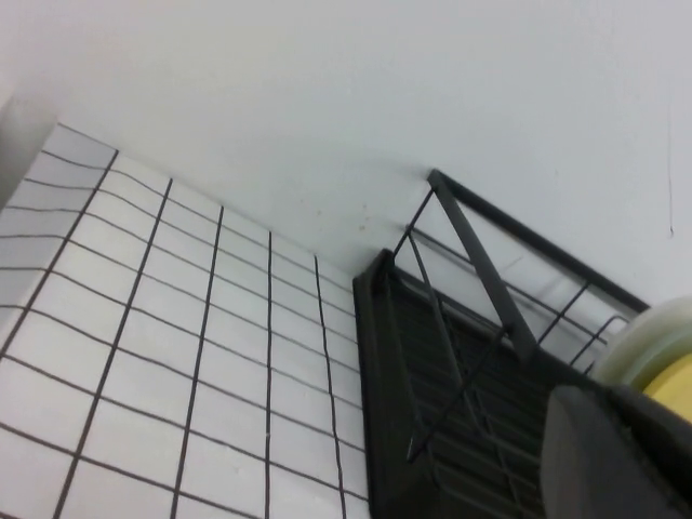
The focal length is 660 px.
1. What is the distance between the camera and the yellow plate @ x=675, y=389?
19.1 in.
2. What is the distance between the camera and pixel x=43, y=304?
13.7 in.
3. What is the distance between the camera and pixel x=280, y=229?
23.4 in.
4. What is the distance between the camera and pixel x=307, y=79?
20.9 in.
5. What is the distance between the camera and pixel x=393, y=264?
24.2 in.
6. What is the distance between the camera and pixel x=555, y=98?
22.0 in.
